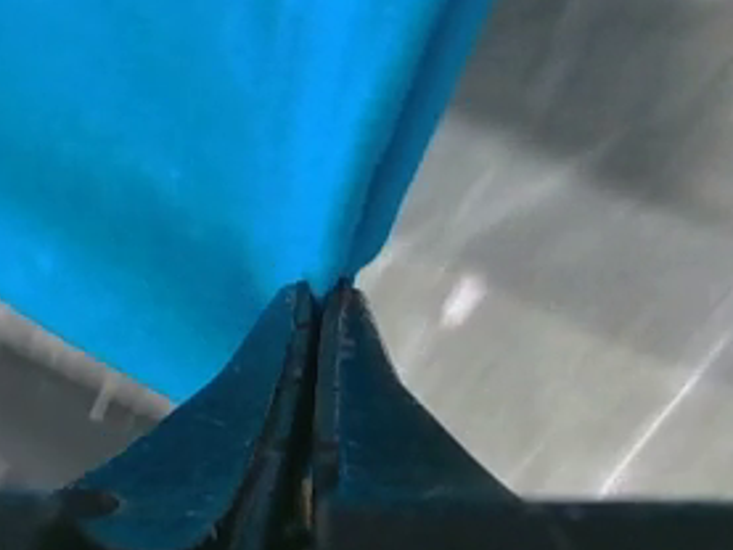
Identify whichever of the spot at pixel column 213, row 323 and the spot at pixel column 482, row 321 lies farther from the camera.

the spot at pixel column 482, row 321

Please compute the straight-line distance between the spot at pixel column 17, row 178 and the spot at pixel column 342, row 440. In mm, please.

100 millimetres

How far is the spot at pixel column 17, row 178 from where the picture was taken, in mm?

168 millimetres

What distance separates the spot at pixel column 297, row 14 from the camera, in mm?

159 millimetres

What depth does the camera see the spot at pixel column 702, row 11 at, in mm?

162 millimetres

